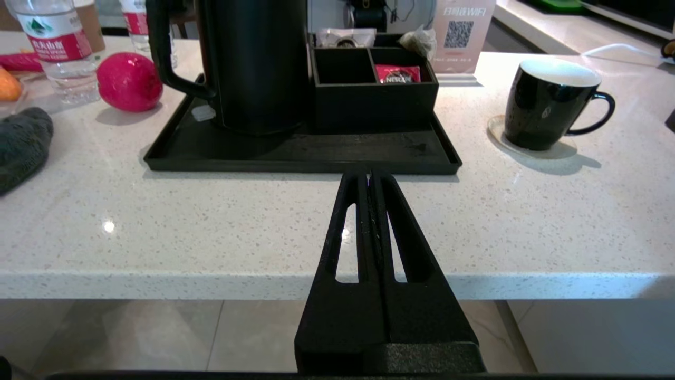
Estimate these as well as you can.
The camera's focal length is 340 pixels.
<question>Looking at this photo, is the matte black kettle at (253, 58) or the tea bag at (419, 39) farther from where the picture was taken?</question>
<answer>The tea bag, I'd say.</answer>
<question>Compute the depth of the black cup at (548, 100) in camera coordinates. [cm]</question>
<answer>The camera is 40.3 cm from the black cup at (548, 100).</answer>
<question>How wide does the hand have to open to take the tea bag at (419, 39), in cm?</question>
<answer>Around 4.6 cm across.</answer>
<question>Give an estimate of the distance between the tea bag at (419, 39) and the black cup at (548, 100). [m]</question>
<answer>About 0.194 m.</answer>
